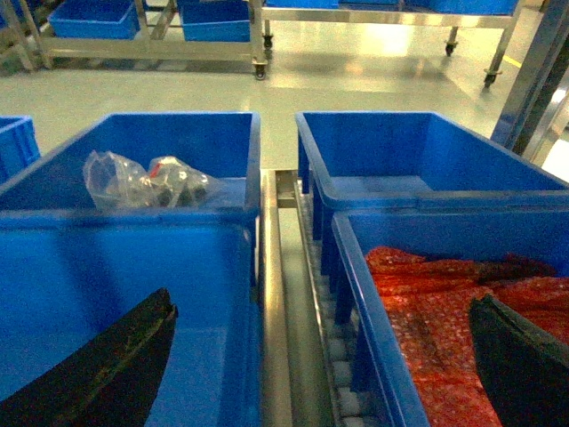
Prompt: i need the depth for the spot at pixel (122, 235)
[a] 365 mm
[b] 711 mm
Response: [a]

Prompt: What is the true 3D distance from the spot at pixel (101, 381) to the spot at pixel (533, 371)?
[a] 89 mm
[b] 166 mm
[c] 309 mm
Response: [a]

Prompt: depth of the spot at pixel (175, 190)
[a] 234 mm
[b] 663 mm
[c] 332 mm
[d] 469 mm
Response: [b]

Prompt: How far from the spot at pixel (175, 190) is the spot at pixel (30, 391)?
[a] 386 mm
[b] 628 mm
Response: [b]

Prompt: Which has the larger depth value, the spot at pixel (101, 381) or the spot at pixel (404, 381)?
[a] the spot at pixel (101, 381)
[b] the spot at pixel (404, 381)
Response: [b]

